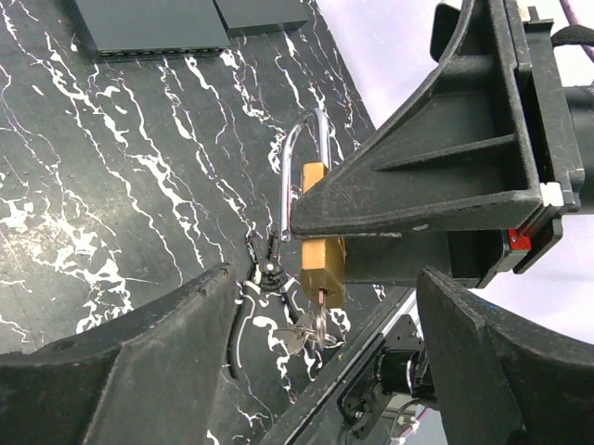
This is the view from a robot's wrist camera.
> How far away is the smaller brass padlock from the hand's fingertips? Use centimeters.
0.2
